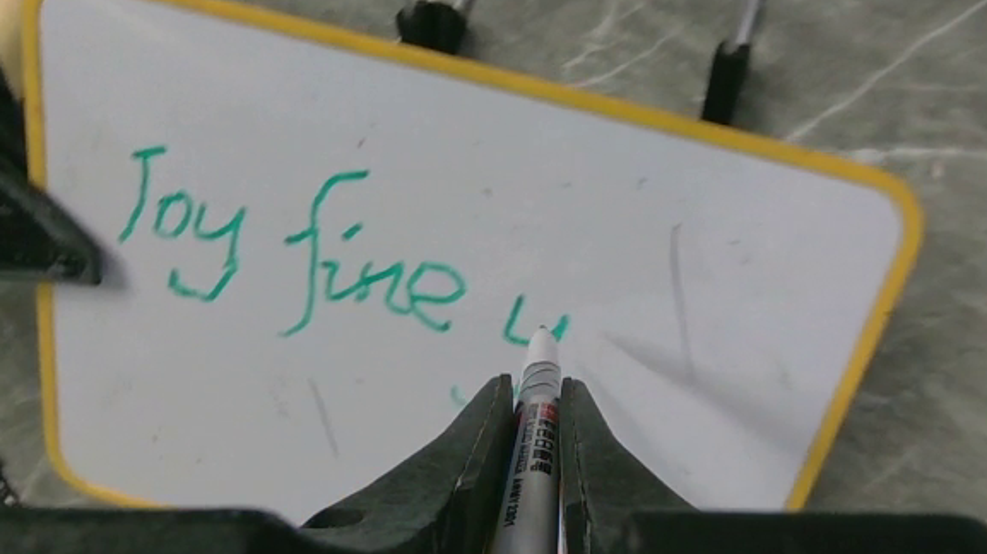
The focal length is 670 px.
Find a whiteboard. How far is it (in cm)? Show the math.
Pixel: (339, 218)
Edge pixels: (89, 230), (838, 420)
Span in pixels = sqrt((838 - 89)^2 + (420 - 230)^2) = 773 px
Real span: about 27.1 cm
Depth = focal length * real span / span in pixels = 670 * 27.1 / 773 = 23.5 cm
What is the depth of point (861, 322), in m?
0.21
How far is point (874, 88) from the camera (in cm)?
29.8
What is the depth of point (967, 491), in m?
0.26
